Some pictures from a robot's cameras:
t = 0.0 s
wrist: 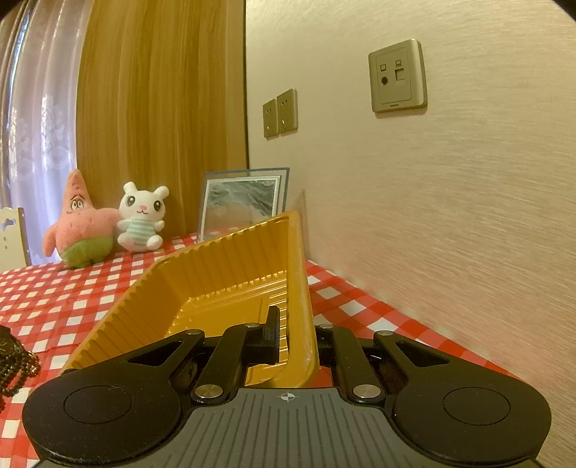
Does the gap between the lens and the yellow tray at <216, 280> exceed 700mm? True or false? false
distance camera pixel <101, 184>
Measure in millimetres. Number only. 595
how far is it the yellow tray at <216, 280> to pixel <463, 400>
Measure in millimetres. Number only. 314
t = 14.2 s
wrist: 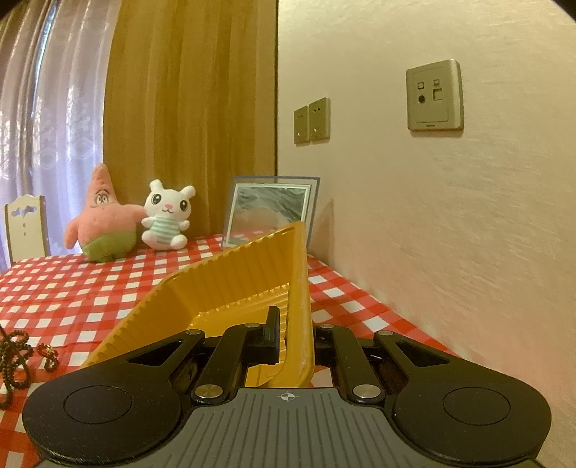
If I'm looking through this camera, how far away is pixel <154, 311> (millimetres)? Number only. 259
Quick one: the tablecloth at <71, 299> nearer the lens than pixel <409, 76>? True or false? false
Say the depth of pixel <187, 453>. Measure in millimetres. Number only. 36
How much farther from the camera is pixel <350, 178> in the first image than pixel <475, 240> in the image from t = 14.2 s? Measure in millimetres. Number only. 149
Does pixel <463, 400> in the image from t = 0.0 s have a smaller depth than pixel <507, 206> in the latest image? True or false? true
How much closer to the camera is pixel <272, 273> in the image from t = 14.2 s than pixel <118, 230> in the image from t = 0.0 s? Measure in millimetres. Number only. 290
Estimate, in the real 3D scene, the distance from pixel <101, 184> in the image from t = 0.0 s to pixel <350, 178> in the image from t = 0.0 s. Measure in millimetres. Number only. 642
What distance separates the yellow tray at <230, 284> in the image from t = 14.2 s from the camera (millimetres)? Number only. 314
